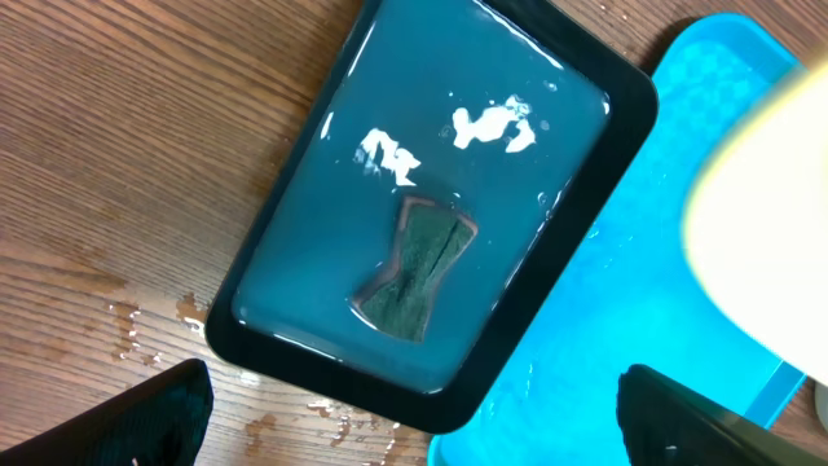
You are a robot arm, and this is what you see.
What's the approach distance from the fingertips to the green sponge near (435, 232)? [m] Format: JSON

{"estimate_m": 0.167}

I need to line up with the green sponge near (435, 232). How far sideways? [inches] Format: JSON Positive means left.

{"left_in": -0.5}

